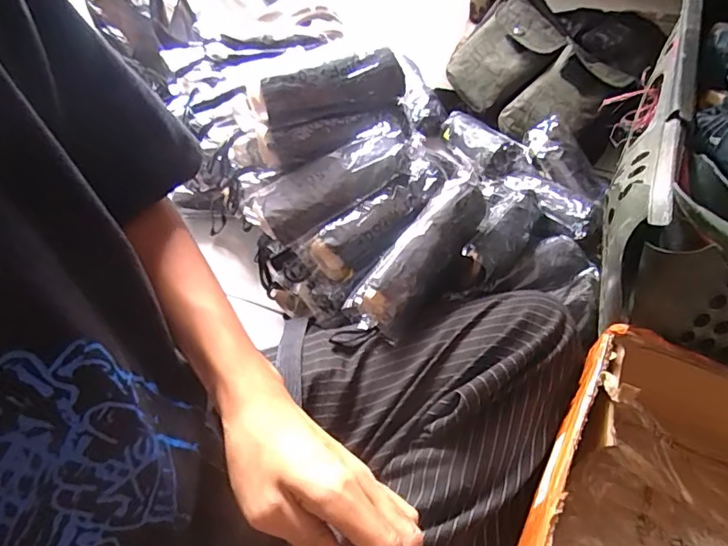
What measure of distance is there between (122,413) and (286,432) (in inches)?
3.39

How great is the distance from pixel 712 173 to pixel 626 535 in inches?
13.57

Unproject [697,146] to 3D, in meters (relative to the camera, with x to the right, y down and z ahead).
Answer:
(0.244, -0.093, 0.358)

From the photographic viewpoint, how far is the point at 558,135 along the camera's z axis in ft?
2.284

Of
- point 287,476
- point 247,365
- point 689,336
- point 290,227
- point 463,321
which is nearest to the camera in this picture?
point 287,476

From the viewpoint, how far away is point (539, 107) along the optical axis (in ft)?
2.397

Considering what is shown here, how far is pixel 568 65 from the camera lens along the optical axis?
69.7 cm

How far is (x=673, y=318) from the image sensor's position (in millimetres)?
409

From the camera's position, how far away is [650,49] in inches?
27.70

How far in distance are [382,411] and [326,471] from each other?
7.57 inches

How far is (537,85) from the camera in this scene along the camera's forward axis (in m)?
0.724

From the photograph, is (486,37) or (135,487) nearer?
(135,487)

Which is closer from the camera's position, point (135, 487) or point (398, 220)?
point (135, 487)

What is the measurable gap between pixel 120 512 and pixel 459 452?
261 millimetres

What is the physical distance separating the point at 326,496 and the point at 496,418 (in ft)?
0.701

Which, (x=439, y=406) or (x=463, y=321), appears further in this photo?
(x=463, y=321)

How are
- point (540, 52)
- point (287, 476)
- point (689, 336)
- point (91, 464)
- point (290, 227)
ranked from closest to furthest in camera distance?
point (91, 464), point (287, 476), point (689, 336), point (290, 227), point (540, 52)

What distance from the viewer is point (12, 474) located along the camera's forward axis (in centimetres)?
23.2

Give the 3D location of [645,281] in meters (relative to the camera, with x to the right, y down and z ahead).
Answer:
(0.238, 0.007, 0.419)

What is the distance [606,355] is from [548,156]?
35.1 centimetres

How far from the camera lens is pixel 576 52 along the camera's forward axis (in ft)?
2.287

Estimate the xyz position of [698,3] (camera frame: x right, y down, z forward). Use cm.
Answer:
(28.9, -23.3, 41.9)

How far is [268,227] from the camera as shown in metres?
0.551
